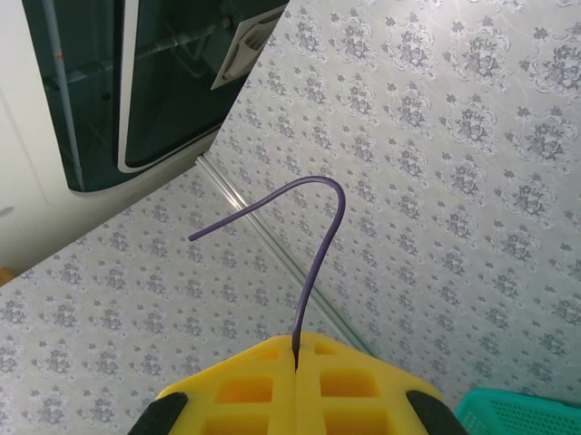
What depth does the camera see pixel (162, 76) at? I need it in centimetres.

It's 307.1 cm away.

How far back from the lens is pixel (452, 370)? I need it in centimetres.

It's roughly 80.4 cm from the lens.

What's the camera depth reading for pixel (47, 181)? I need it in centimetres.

The camera is 265.0 cm from pixel (47, 181).

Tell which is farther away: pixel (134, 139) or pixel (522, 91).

Pixel (134, 139) is the more distant one.

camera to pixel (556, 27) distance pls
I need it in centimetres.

36.3 cm.

